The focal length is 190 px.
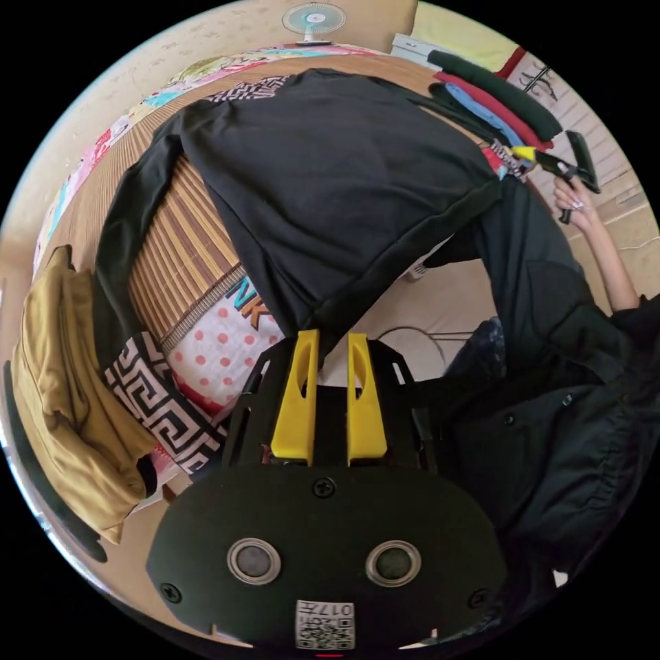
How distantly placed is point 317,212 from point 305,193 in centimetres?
2.4

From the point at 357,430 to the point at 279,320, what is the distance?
129 millimetres

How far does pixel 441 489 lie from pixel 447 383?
29.3 centimetres

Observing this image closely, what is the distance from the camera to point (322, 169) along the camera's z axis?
0.155 metres

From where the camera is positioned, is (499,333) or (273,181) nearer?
(273,181)

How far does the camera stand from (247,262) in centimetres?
15.2

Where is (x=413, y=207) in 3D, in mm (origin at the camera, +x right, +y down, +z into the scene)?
(95, -154, 187)

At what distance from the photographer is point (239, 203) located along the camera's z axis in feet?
0.483

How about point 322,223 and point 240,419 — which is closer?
point 240,419

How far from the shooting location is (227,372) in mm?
172

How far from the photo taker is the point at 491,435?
0.536ft

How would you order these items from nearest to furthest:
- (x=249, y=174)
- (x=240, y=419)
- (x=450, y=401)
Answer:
(x=240, y=419), (x=249, y=174), (x=450, y=401)

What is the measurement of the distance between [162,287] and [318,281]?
0.533ft

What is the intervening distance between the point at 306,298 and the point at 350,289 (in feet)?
0.156

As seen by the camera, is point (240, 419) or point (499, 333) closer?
point (240, 419)

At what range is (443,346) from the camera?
89.1cm

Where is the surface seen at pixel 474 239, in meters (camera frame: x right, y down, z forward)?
(0.379, -0.262, 0.397)

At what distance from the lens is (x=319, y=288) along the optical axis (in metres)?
0.178

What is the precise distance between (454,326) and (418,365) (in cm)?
28.2

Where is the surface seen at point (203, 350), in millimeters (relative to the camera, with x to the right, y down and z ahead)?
(-120, 12, 157)

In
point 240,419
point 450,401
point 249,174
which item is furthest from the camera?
point 450,401

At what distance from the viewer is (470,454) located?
6.45 inches

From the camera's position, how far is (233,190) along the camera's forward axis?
5.71 inches
